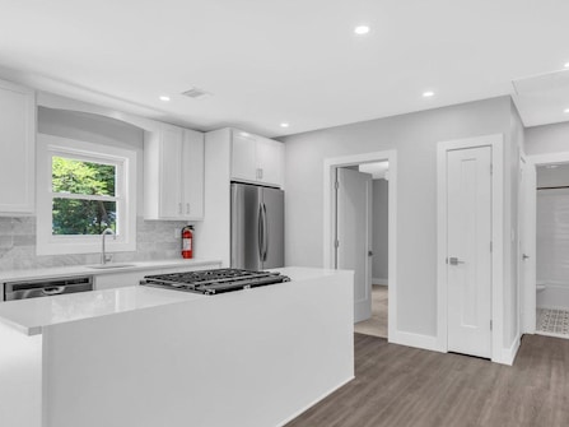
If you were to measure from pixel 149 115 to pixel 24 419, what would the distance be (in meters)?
3.46

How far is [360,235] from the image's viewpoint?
5.37m

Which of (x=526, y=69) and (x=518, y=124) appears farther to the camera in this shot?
(x=518, y=124)

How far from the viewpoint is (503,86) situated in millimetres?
3388

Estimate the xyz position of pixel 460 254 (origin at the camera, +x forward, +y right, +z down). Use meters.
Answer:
(3.81, 1.73, 0.40)

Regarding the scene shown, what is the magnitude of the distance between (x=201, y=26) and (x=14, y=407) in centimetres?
223

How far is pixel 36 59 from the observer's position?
3.00m

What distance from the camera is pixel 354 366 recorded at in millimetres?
3505

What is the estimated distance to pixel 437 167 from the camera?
157 inches

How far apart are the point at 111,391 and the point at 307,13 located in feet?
7.18

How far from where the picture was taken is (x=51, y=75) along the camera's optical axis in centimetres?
331

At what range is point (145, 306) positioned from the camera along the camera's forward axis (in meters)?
1.71

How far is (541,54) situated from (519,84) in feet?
1.90

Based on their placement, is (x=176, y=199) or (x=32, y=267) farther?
(x=176, y=199)

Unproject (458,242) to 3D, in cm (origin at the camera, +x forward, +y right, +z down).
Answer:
(382, 172, 29)

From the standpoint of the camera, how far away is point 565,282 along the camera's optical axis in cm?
575

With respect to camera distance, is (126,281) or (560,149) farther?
(560,149)

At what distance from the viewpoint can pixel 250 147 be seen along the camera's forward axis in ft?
15.8

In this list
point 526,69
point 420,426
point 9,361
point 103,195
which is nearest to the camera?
point 9,361

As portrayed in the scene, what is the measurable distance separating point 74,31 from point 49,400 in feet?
7.33

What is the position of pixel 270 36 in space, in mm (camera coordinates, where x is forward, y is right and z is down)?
(2638, -87, -1150)

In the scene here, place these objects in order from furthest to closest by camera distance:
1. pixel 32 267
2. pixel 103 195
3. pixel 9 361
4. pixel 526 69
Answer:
1. pixel 103 195
2. pixel 32 267
3. pixel 526 69
4. pixel 9 361

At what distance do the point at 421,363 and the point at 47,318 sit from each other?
3.16 meters
